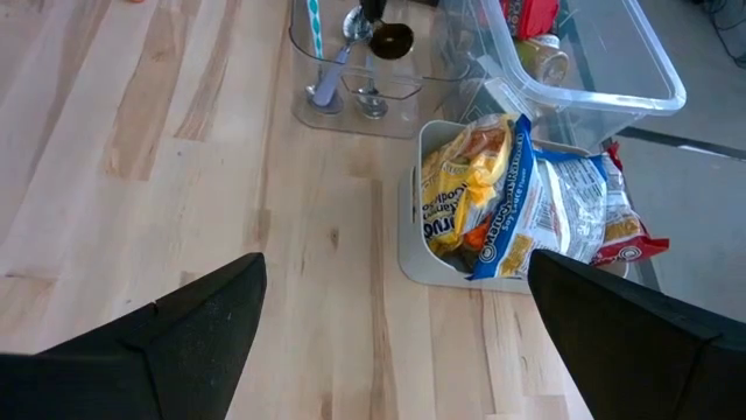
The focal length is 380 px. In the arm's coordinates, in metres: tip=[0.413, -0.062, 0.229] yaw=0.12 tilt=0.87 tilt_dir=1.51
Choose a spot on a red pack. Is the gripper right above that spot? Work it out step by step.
Red pack: pixel (631, 245)
Spot straight below the gripper: (324, 361)
Error right in the picture ≈ 0.242 m
Error up in the picture ≈ 0.085 m
Picture right, in the arm's axes = (cos(yaw), sin(yaw)) = (cos(0.12), sin(0.12)) = (0.993, 0.120)
Picture up, in the arm's axes = (-sin(yaw), cos(yaw)) = (-0.120, 0.993)
Move = error right * picture right + error up * picture up = 0.242 * (0.993, 0.120) + 0.085 * (-0.120, 0.993) = (0.230, 0.113) m
New position = tip + move = (0.413, -0.062) + (0.230, 0.113) = (0.643, 0.051) m
Distance to move = sqrt(0.230^2 + 0.113^2) = 0.256 m
Lined up (within 0.02 m)? 0.256 >= 0.02, so no
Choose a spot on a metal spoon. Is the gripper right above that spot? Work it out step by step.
Metal spoon: pixel (356, 27)
Spot straight below the gripper: (324, 361)
Error right in the picture ≈ 0.014 m
Error up in the picture ≈ 0.384 m
Picture right, in the arm's axes = (cos(yaw), sin(yaw)) = (cos(0.12), sin(0.12)) = (0.993, 0.120)
Picture up, in the arm's axes = (-sin(yaw), cos(yaw)) = (-0.120, 0.993)
Move = error right * picture right + error up * picture up = 0.014 * (0.993, 0.120) + 0.384 * (-0.120, 0.993) = (-0.032, 0.383) m
New position = tip + move = (0.413, -0.062) + (-0.032, 0.383) = (0.381, 0.321) m
Distance to move = sqrt((-0.032)^2 + 0.383^2) = 0.384 m
Lined up (within 0.02 m)? 0.384 >= 0.02, so no
